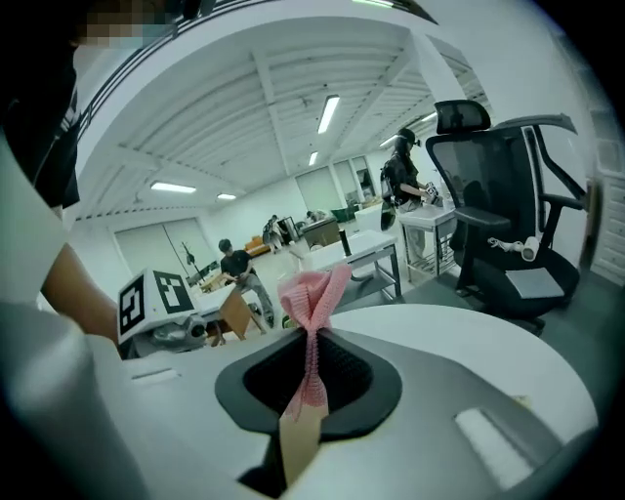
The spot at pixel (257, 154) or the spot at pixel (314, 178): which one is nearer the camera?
The spot at pixel (257, 154)
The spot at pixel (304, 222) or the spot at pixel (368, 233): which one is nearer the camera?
The spot at pixel (368, 233)
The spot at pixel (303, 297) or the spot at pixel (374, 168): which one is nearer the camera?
The spot at pixel (303, 297)
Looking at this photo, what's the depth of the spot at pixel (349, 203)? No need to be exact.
4.9 m
